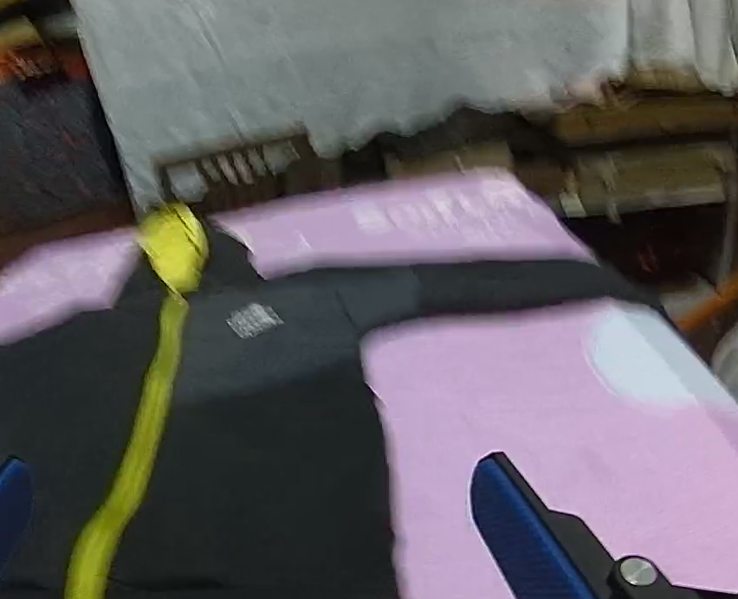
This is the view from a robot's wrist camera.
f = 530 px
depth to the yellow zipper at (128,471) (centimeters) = 33
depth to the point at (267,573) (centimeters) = 24
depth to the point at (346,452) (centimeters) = 32
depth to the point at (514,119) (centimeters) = 134
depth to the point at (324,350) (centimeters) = 44
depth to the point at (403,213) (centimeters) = 77
